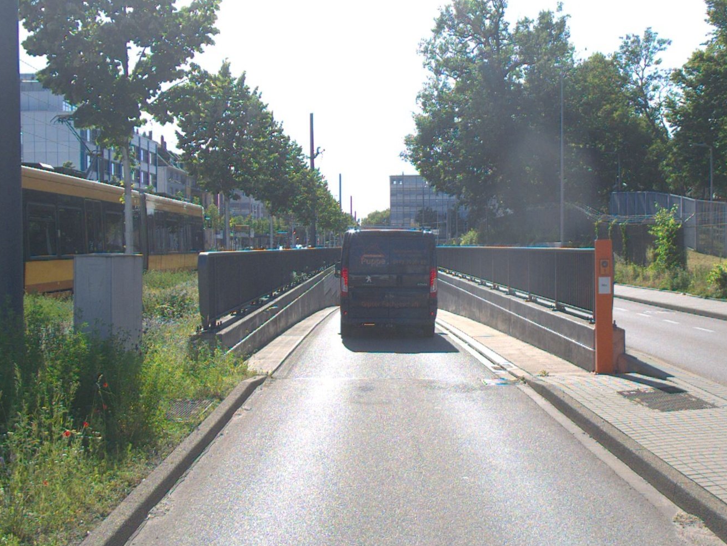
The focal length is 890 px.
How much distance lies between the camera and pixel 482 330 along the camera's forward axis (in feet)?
66.9

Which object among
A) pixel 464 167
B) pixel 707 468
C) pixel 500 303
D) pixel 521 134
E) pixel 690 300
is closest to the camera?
pixel 707 468

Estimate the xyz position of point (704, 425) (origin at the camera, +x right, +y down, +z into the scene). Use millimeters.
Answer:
(2830, 1203, 7319)

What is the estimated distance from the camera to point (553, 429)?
811cm

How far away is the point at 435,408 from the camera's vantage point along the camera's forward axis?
9.27 meters

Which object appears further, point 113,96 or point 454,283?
point 454,283

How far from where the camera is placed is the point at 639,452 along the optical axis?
6678 millimetres

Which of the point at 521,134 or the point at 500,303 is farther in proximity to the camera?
the point at 521,134

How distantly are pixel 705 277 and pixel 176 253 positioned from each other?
20309 millimetres

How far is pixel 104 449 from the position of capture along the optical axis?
653 cm

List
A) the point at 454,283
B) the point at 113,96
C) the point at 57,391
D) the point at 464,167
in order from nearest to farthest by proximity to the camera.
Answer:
the point at 57,391, the point at 113,96, the point at 454,283, the point at 464,167

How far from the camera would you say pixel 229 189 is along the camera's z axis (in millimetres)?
23074

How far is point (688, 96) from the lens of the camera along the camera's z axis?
5256 cm

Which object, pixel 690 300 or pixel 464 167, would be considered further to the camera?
pixel 464 167

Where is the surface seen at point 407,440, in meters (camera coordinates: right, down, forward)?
(0.37, 1.36, 7.68)

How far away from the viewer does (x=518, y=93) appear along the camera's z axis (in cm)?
7114

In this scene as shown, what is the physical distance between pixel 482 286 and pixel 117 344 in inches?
676

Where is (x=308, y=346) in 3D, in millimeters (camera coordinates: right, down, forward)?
(-1015, 1295, 16620)

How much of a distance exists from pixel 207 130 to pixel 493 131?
149ft

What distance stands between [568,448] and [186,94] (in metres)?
8.60

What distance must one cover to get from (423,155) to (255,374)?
69.0m

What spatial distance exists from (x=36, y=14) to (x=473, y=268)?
16.9 m

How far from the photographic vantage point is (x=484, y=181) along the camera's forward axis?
230ft
